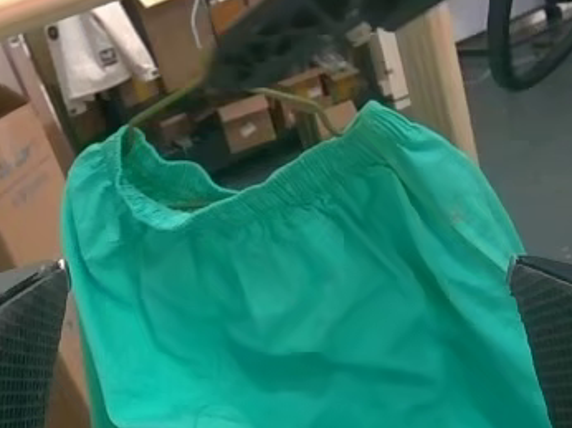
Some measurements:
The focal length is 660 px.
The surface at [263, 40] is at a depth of 266 mm.
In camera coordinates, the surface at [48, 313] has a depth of 95 mm.
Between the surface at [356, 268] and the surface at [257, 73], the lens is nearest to the surface at [257, 73].
